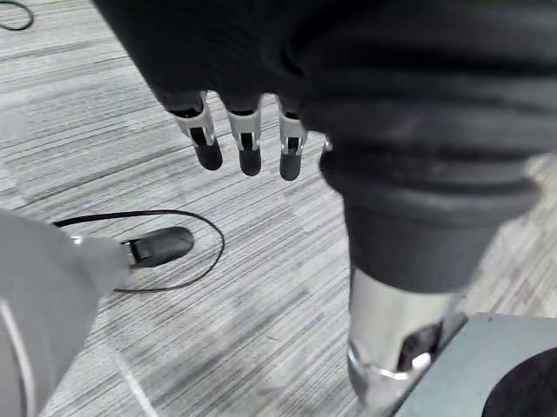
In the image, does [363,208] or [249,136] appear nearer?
[363,208]

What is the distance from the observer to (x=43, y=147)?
0.507 m

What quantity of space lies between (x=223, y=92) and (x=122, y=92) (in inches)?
25.90

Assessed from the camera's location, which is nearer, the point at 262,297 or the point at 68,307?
the point at 68,307

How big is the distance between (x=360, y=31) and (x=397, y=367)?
80 mm

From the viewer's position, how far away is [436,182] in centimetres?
4.7

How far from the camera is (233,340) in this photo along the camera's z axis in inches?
21.67

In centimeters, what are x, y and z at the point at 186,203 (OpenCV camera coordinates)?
(-21.4, -3.0, 57.5)

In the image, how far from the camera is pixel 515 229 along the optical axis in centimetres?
101.9

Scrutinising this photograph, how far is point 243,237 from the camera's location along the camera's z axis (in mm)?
603

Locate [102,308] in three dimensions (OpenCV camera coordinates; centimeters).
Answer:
(-33.3, 16.6, 48.3)

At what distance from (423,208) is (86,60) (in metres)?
0.764

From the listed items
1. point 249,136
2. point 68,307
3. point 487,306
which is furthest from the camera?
point 487,306

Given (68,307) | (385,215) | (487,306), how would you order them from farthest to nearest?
(487,306)
(68,307)
(385,215)

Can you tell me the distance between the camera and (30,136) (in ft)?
1.648

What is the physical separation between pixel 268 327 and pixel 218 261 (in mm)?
181

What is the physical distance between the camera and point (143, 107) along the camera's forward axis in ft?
1.928

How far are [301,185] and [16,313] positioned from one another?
0.577 m

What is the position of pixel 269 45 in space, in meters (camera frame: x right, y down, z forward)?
(-0.003, -0.034, 0.052)

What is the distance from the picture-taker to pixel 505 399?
1.626 feet

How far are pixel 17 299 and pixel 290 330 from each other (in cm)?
50.3

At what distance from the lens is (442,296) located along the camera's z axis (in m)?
0.061

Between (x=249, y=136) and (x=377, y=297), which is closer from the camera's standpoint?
(x=377, y=297)
